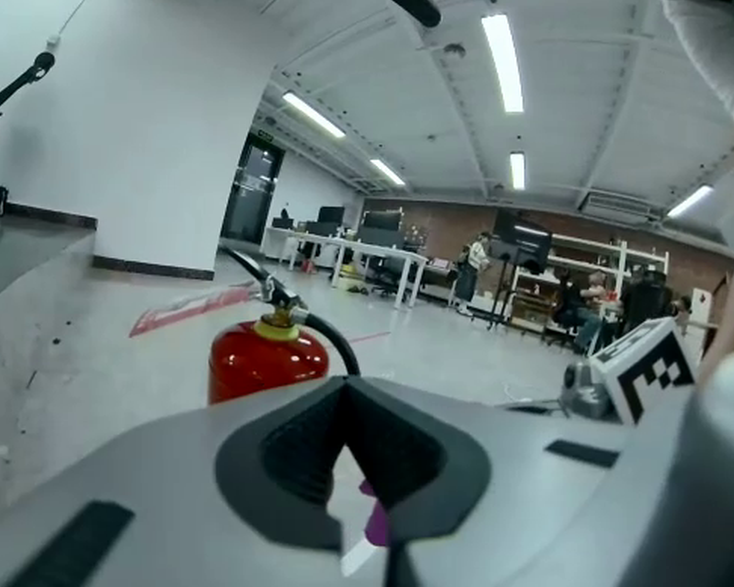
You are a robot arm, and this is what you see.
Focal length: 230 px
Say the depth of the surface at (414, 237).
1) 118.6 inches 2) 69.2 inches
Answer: 1)
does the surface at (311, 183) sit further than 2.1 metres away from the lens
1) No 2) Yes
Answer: 2)
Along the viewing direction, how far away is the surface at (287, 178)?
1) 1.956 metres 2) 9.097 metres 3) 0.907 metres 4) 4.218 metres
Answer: 4)
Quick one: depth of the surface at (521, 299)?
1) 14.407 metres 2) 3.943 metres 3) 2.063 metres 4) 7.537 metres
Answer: 2)
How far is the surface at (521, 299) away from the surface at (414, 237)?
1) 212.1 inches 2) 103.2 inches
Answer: 2)
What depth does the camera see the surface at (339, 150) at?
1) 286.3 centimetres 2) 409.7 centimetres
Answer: 2)
